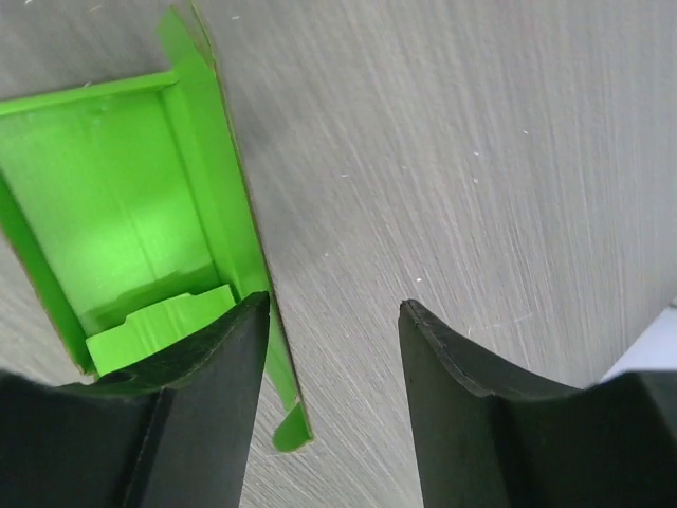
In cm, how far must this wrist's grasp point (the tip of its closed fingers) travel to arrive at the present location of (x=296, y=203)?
11.8

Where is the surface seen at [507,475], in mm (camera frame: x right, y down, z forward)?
(25, 33, 60)

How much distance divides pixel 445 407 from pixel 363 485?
1.133ft

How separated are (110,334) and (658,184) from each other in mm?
579

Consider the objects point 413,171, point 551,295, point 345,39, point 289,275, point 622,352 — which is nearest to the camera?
point 345,39

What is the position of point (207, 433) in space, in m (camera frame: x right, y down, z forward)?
(-0.026, 0.036, 0.082)

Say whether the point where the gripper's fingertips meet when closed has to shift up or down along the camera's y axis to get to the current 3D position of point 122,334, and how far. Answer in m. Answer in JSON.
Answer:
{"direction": "down", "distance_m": 0.023}

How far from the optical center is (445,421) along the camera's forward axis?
8.5 centimetres

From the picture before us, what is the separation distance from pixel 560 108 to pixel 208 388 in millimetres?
376

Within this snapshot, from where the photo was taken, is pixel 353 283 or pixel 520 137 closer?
pixel 353 283

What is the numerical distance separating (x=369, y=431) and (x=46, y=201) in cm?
29.4

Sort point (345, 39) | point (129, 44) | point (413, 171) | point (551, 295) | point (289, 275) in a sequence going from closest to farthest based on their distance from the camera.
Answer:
point (129, 44) → point (345, 39) → point (289, 275) → point (413, 171) → point (551, 295)

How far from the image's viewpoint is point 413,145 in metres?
0.285

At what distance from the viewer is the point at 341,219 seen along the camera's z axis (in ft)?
0.900

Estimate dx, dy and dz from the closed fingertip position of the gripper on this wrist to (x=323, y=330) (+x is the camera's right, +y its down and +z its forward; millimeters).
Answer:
(-9, 37, 147)

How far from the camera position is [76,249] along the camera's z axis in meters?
0.201

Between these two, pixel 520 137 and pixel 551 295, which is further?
pixel 551 295

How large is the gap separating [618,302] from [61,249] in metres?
0.599

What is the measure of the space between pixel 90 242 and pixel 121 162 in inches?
1.68

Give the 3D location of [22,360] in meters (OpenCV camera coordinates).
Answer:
(-0.159, 0.053, 0.205)

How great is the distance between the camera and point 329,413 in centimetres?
32.6

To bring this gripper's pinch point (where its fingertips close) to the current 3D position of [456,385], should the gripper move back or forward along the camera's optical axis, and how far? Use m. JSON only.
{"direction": "back", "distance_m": 0.073}

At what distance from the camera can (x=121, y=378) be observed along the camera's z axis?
72mm

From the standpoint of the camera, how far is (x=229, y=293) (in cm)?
22.8

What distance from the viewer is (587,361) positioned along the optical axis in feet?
1.763

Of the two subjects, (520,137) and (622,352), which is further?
(622,352)

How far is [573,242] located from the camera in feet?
1.413
